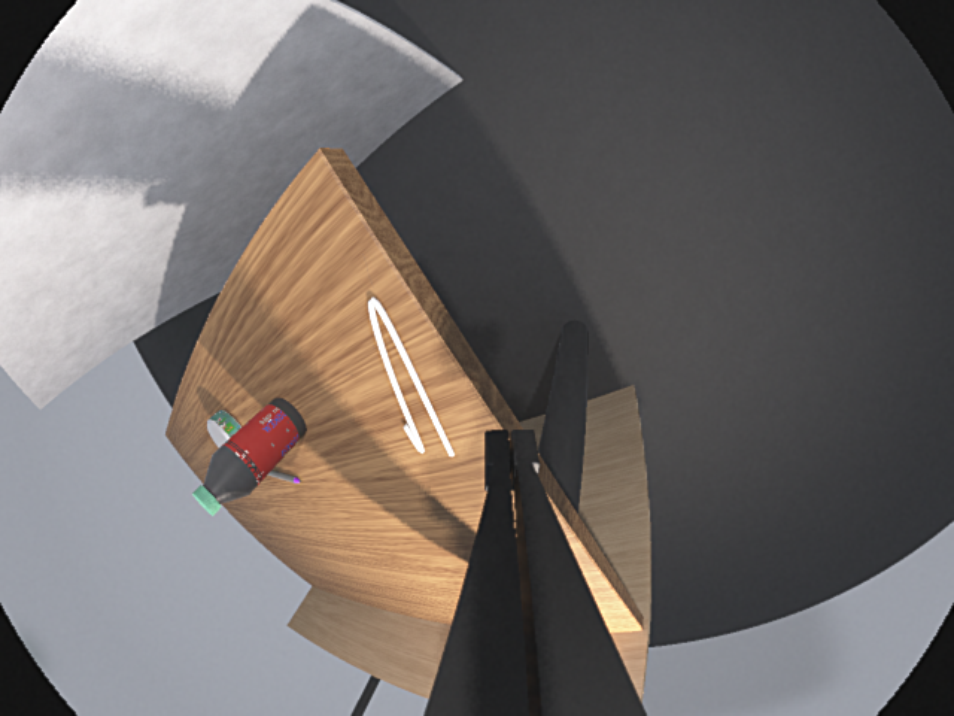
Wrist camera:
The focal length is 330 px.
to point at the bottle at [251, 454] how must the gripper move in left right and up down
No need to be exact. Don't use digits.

Left: twenty-four centimetres, then down: twelve centimetres

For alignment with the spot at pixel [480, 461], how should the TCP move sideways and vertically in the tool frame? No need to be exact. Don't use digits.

Left: one centimetre, then down: twelve centimetres

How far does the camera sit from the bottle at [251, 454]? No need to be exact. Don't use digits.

Twenty-seven centimetres

